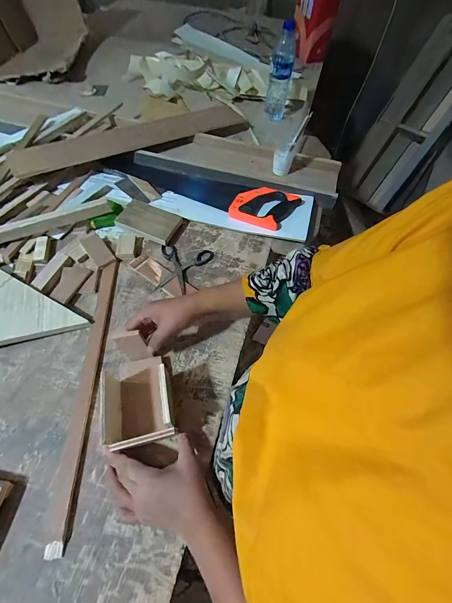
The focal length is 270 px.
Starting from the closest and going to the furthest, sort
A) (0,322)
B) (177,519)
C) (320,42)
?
(177,519)
(0,322)
(320,42)

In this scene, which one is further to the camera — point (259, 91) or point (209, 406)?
point (259, 91)

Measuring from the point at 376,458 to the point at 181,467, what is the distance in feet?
0.882

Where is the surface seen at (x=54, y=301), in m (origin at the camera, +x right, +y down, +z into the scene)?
(-0.312, -0.001, 0.491)

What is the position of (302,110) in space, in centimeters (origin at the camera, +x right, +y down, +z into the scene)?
(27.1, -68.1, 92.3)

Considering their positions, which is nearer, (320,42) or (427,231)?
(427,231)

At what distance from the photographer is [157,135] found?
2.562 feet

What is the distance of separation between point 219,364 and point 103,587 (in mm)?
308

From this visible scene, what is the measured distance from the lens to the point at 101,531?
1.177ft

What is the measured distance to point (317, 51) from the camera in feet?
3.387

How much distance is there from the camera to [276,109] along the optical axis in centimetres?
86.3

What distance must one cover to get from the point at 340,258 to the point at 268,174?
1.634 feet

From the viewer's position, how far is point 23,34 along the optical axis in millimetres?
1127

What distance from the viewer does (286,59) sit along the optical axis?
29.81 inches

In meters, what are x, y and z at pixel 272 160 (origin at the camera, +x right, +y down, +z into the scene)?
(0.129, -0.387, 0.714)

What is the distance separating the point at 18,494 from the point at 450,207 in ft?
1.929

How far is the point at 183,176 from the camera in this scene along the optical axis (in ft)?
2.320

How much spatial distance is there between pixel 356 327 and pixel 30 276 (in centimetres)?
60.9

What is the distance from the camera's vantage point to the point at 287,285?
1.287 ft

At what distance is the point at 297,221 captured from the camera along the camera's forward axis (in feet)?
2.352

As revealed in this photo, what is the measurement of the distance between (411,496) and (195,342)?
0.389 metres

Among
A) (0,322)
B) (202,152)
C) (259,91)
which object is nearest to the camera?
(0,322)

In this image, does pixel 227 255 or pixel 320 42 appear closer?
pixel 227 255
